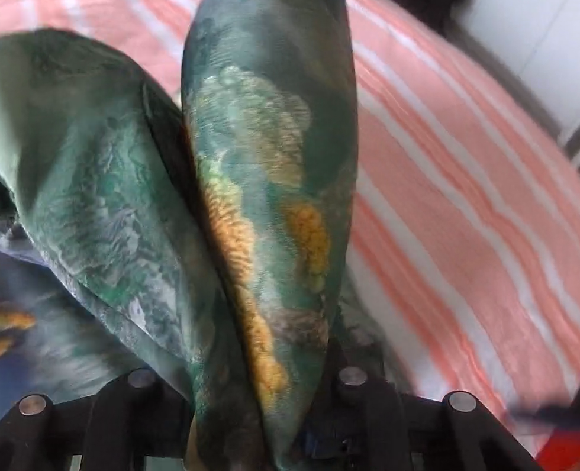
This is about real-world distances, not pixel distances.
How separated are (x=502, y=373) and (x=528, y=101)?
214.3 centimetres

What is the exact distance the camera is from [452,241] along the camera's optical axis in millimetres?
446

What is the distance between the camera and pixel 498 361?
37.0 centimetres

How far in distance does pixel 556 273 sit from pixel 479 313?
23.0 centimetres

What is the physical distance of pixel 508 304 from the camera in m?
0.426

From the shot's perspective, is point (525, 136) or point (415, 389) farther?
point (525, 136)

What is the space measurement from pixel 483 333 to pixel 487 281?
78 mm

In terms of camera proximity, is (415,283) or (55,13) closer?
(415,283)

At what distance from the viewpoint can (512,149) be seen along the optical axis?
0.596 meters

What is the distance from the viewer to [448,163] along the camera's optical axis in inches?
20.63

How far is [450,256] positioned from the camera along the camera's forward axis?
16.87 inches

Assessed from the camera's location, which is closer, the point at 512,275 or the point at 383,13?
the point at 512,275

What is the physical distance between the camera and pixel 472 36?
6.222ft

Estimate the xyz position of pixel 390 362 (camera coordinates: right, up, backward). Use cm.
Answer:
(10.1, -12.4, -33.5)

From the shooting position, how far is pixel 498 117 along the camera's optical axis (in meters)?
0.634

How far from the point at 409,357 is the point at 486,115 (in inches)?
20.66

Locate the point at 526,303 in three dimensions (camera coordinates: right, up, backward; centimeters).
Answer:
(34.2, -10.0, -43.9)
